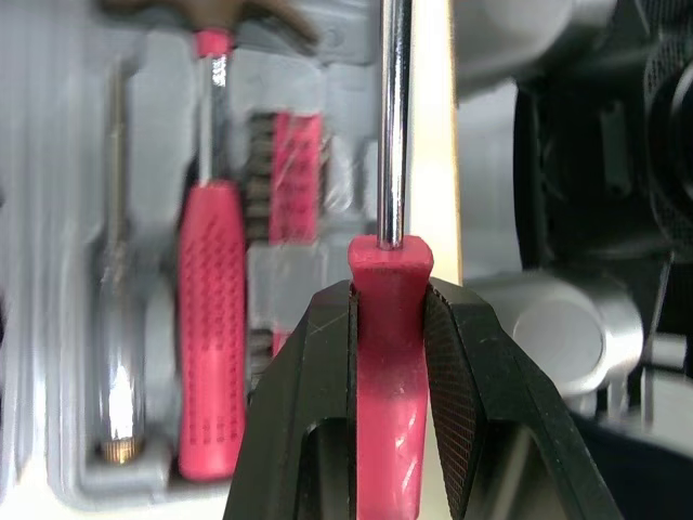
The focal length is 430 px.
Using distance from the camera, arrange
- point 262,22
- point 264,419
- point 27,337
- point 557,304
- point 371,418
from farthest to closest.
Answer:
point 557,304 → point 262,22 → point 27,337 → point 371,418 → point 264,419

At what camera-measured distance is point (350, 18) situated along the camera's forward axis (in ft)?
0.546

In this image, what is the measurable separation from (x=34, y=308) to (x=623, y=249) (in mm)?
312

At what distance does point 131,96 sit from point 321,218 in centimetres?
7.5

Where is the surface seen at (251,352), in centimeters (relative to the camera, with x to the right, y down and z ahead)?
(-3.6, 3.5, 15.1)

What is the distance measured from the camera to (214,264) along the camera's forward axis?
0.141m

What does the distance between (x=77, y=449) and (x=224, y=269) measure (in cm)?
7.2

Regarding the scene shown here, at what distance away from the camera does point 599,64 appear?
0.269m

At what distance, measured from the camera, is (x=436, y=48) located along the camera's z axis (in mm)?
188

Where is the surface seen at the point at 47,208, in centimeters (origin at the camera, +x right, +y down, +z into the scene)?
(-9.4, -1.4, 12.9)

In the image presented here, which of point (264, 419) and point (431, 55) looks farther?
point (431, 55)

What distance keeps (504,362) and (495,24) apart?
0.973 ft

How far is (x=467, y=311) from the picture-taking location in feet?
0.247

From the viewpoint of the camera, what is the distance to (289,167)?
153 mm

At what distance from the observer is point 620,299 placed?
28.0cm

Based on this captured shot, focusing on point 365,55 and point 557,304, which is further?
point 557,304

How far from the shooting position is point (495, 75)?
310 mm

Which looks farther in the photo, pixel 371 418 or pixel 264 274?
pixel 264 274

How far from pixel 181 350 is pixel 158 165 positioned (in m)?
0.063

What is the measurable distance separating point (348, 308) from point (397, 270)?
0.015 meters

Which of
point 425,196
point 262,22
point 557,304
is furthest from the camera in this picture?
point 557,304

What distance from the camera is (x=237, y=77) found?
5.87 inches

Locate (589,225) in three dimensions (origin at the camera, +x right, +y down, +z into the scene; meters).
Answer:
(0.160, -0.020, 0.283)
